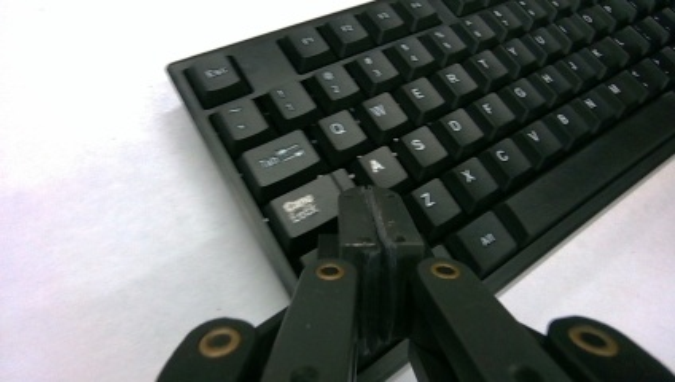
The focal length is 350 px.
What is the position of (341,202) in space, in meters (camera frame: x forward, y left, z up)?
(0.091, -0.001, -0.003)

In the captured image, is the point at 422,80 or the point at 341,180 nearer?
the point at 341,180

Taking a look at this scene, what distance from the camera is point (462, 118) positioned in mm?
133

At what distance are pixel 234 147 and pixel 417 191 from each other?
2.49 inches

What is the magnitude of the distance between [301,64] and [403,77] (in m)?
0.042

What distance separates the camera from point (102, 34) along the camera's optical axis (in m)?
0.149

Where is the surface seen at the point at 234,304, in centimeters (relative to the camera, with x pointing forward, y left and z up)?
(11.1, 3.3, -3.7)

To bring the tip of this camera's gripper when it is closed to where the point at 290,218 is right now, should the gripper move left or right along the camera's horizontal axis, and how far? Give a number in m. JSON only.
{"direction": "left", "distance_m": 0.024}

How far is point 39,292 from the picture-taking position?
0.340 feet

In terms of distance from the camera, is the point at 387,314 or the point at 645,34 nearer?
the point at 387,314

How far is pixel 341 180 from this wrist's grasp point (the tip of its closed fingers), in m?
0.014

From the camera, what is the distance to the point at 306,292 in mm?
62

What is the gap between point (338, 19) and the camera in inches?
5.60

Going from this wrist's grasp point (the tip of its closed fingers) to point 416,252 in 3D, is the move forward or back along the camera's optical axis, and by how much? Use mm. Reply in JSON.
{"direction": "back", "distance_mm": 39}

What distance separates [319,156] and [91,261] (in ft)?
0.265

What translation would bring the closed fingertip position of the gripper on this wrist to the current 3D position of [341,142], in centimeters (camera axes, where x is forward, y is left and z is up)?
(0.6, 0.8, 2.4)

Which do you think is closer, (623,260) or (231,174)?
(231,174)

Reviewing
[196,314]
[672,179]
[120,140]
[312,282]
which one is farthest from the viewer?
[672,179]

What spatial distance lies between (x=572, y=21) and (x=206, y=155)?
0.185m

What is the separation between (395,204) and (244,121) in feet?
0.202

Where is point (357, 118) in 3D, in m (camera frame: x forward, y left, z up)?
(0.130, -0.007, 0.027)

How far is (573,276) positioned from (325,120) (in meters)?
0.114

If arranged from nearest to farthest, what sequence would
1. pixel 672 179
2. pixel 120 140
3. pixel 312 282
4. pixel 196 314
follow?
pixel 312 282, pixel 196 314, pixel 120 140, pixel 672 179

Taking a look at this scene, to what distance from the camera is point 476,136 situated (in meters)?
0.130

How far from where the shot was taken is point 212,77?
122 millimetres

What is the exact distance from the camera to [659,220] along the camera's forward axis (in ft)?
0.502

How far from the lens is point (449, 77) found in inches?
5.52
